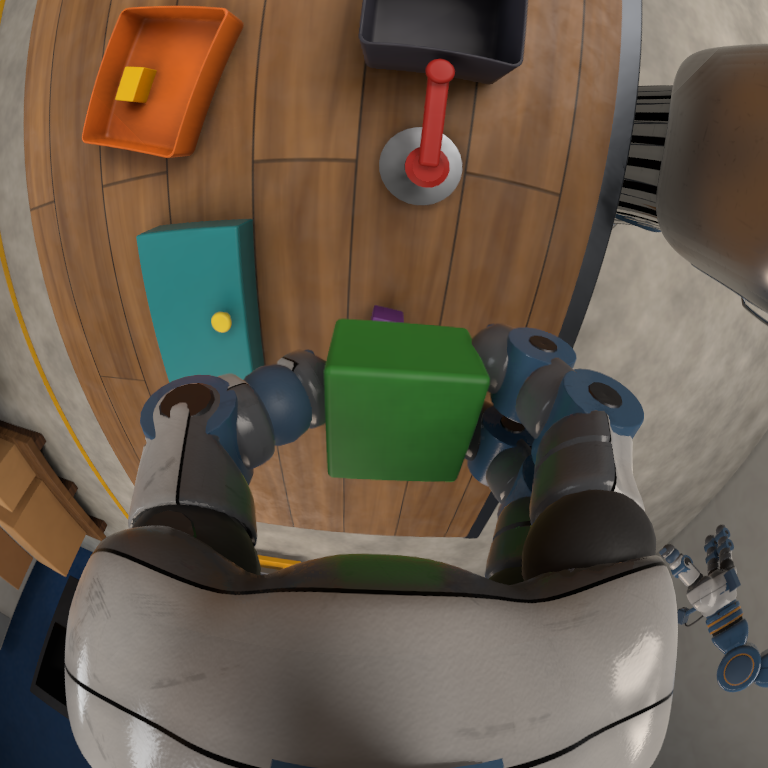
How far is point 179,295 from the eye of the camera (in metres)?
0.361

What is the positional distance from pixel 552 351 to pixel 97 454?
290.1cm

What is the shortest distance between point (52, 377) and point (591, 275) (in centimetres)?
266.6

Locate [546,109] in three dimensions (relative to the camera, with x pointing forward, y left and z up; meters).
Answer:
(0.271, -0.182, 0.307)

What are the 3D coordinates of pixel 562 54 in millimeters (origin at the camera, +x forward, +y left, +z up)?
(224, -201, 371)

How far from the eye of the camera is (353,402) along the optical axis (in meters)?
0.089

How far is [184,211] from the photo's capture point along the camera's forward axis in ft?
1.138

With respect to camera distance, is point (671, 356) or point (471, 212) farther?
point (671, 356)

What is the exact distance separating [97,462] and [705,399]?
14.143 feet

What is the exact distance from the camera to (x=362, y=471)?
10.6 cm

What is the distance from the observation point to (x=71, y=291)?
398mm

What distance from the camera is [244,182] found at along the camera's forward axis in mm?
332

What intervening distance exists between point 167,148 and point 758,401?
134.31 inches

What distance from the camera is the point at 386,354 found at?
9.1 centimetres

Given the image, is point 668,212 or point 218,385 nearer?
point 218,385

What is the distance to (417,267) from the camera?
15.64 inches

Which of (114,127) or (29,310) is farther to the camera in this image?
(29,310)

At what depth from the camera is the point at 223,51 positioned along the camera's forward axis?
0.711ft

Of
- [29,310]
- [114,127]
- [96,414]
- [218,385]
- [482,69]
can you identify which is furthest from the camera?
[29,310]

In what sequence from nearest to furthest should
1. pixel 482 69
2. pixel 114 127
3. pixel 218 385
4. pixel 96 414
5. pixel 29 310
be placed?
pixel 218 385 < pixel 482 69 < pixel 114 127 < pixel 96 414 < pixel 29 310

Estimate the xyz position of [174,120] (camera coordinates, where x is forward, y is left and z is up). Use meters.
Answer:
(0.272, 0.249, 0.313)

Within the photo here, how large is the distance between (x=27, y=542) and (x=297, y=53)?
3723mm

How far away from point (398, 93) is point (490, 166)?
0.130 m
